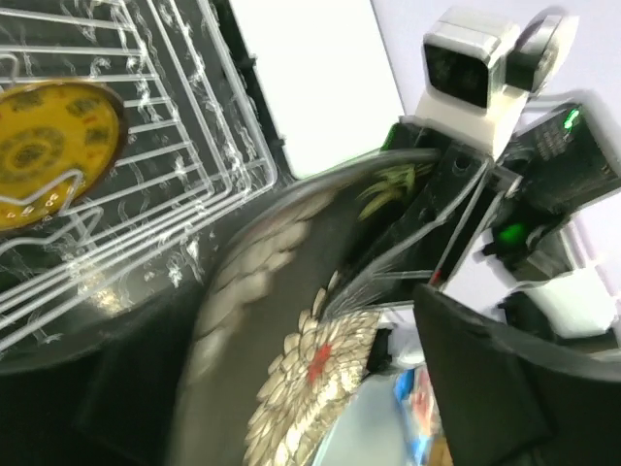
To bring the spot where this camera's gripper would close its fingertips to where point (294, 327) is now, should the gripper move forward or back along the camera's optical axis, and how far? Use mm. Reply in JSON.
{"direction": "forward", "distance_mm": 38}

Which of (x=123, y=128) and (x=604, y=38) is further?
(x=604, y=38)

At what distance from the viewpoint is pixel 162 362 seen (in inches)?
4.29

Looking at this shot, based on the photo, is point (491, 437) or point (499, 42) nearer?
point (491, 437)

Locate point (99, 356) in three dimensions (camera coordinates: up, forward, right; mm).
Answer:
(-24, 76, -43)

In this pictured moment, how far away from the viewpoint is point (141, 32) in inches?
19.47

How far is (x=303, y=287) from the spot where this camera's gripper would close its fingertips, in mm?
31

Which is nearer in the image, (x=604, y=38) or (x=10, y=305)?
(x=10, y=305)

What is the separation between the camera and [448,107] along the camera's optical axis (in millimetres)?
227

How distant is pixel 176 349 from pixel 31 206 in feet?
0.883

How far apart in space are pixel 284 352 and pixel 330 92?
25.75 inches

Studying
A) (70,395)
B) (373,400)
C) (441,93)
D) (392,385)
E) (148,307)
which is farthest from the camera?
(392,385)

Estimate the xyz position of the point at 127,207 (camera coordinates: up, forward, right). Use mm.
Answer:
(33, 426, -209)

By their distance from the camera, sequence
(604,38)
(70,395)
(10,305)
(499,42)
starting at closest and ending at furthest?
(70,395) → (499,42) → (10,305) → (604,38)

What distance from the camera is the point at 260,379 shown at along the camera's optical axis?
0.558ft

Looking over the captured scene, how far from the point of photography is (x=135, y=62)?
1.563ft

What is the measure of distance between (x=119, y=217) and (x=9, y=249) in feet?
0.365

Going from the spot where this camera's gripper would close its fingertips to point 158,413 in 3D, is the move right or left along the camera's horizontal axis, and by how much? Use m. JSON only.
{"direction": "left", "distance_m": 0.042}

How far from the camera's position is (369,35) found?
77.3 centimetres

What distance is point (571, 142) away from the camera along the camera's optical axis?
0.237 m

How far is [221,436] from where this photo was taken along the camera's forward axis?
0.486 ft

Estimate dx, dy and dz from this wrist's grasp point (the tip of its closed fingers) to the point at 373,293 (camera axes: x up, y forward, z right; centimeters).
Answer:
(-1.4, 7.2, 3.8)

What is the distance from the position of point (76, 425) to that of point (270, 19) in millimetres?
741

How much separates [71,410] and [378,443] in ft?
3.042

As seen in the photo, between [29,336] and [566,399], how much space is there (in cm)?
38.7

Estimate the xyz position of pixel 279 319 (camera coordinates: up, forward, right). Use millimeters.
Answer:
(-38, 172, -14)

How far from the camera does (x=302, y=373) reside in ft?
0.681
